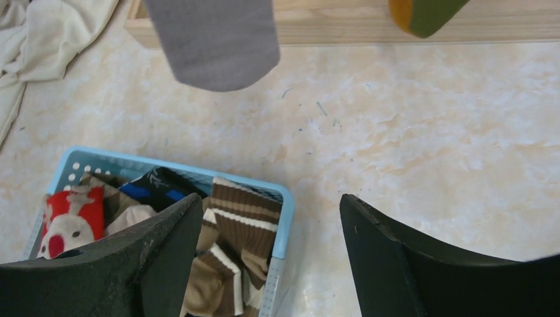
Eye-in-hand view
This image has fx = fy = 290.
(1) At what distance from the camera does pixel column 282, row 261 appear?
Solution: Approximately 25.5cm
(2) Between the bench at column 409, row 152 and pixel column 137, row 302, which is further from where the shot was taken?
Solution: The bench at column 409, row 152
(3) Checking: how far is the bench at column 409, row 152 from the blue basket at column 112, row 156?
Solution: Approximately 34.5cm
(4) How far would I have to move to get from pixel column 229, row 156 to pixel column 155, row 211 in a straight line?
Solution: Approximately 11.5cm
(5) Is the distance from the camera to the blue basket at column 112, row 156 greater than the distance to pixel column 229, row 156?
Solution: No
(6) How far away does pixel column 486, row 97 sit from the point where this was shot?
Solution: Approximately 32.8cm
(7) Find the distance between pixel column 155, row 211 and the camera.
Solution: Approximately 34.6cm
